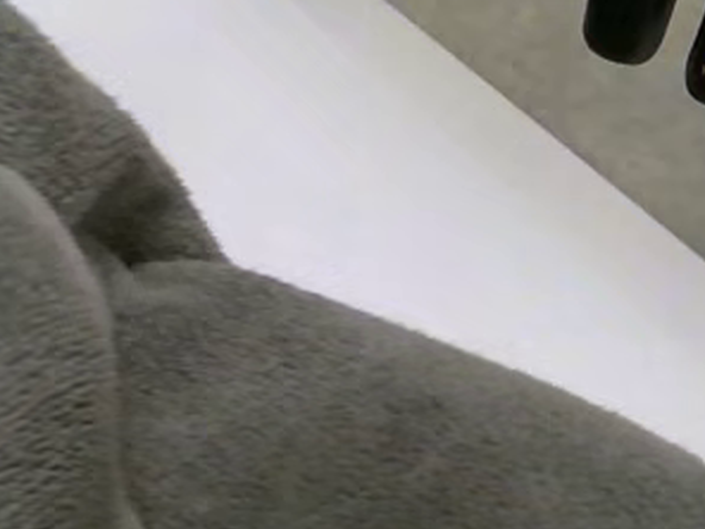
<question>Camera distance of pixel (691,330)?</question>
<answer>~585 mm.</answer>
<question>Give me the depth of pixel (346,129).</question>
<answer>~592 mm.</answer>
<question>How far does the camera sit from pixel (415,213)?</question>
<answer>~541 mm.</answer>
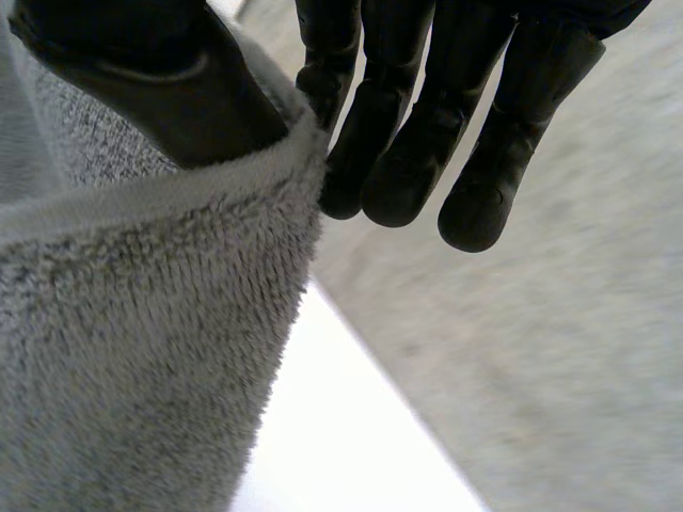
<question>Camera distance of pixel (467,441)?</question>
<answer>~679 mm.</answer>
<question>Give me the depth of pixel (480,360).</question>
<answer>~667 mm.</answer>
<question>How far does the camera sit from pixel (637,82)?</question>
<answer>~551 mm.</answer>
